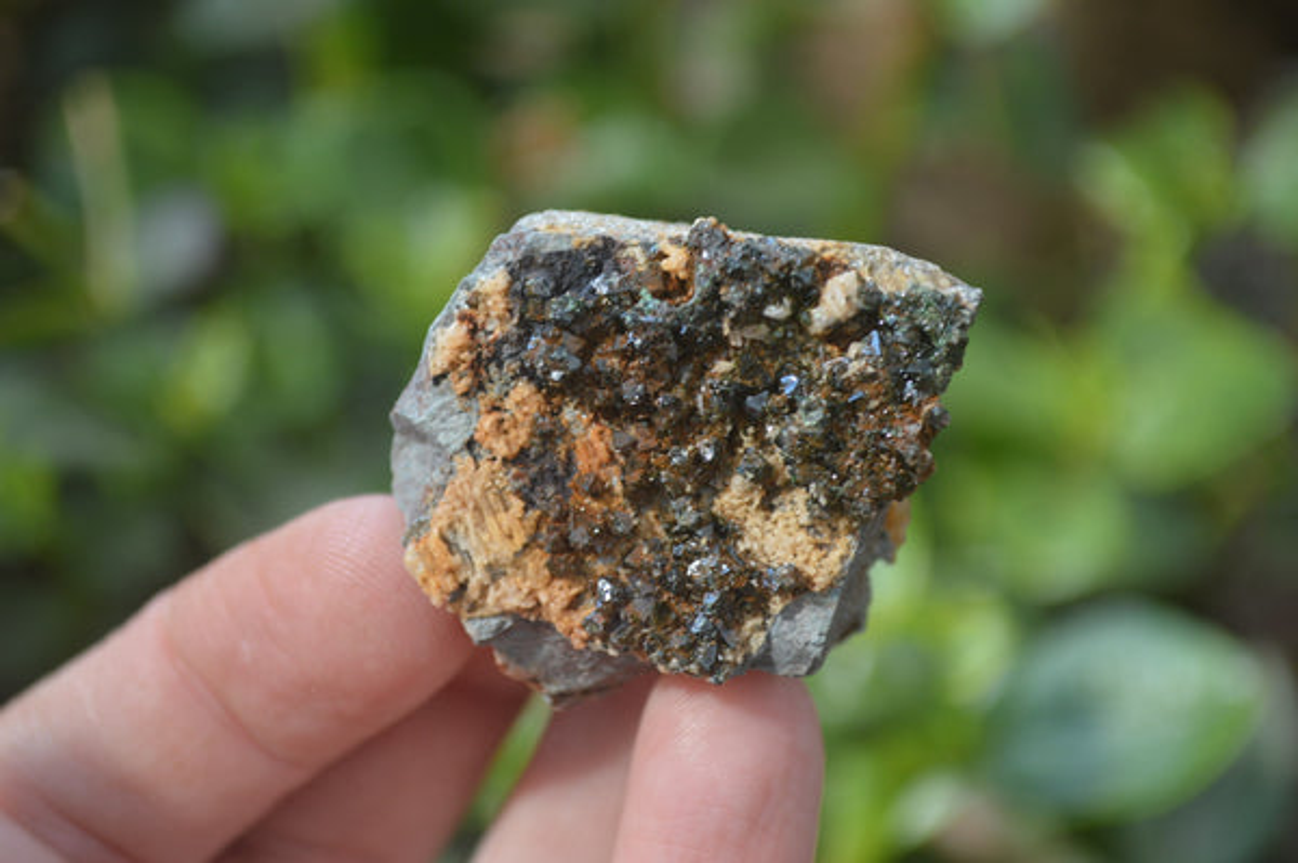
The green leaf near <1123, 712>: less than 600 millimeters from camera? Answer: Yes.
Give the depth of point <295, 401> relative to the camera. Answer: 378 millimeters.
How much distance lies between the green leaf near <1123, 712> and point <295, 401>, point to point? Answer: 172 millimeters.
